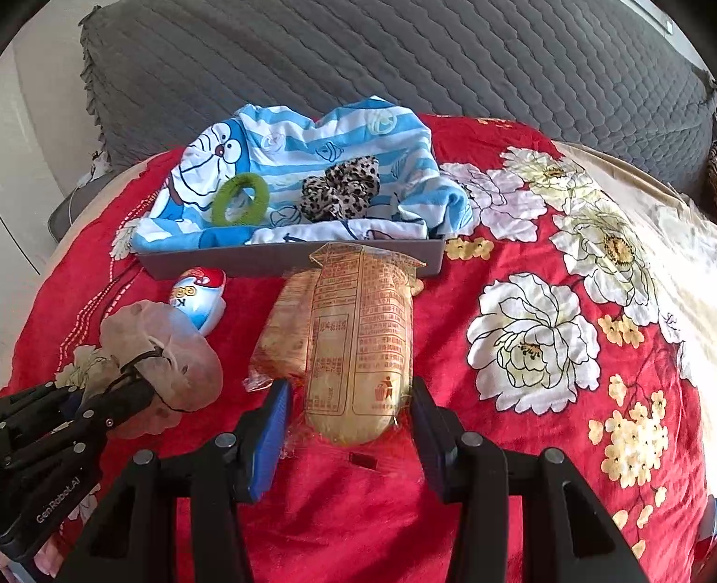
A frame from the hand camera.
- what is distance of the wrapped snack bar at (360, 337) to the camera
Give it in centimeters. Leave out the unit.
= 10.5
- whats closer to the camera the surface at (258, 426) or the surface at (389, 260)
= surface at (258, 426)
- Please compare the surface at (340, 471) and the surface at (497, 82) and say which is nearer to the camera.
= surface at (340, 471)
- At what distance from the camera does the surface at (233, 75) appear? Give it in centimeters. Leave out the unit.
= 46.1
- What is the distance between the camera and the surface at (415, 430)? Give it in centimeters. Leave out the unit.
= 8.8
